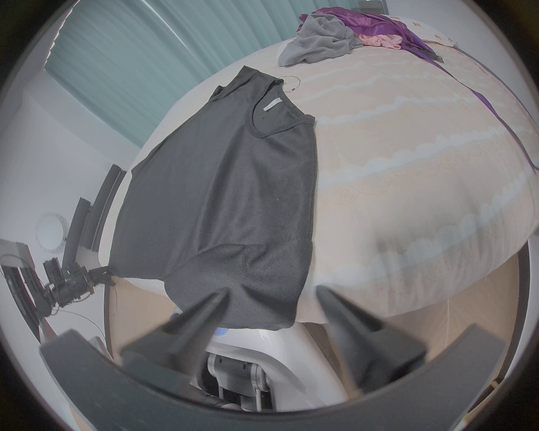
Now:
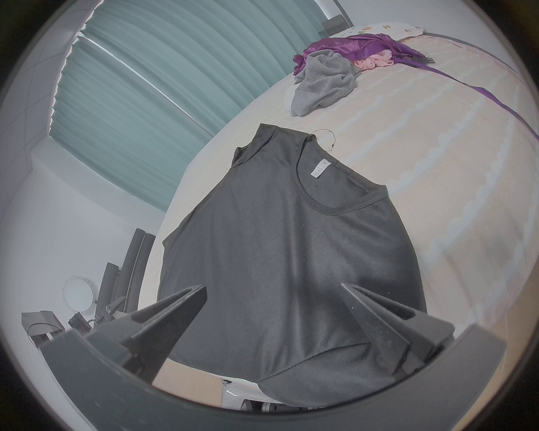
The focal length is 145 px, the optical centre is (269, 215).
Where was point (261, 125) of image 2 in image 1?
[244, 67]
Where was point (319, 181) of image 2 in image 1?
[266, 114]
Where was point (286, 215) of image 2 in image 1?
[229, 138]
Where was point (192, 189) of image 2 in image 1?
[170, 123]
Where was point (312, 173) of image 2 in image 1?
[264, 108]
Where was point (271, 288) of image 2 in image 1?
[195, 195]
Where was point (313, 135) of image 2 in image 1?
[281, 80]
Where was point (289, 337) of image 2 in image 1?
[193, 235]
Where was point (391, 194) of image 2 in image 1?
[318, 125]
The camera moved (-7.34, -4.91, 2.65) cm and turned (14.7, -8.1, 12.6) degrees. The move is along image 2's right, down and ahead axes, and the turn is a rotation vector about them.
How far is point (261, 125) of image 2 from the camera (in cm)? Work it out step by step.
Same point in image 1: (244, 67)
Lens distortion: too large to triangulate
Estimated depth ≈ 34.9 cm
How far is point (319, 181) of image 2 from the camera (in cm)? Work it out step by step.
Same point in image 1: (266, 114)
Lens distortion: too large to triangulate
Estimated depth ≈ 19.6 cm
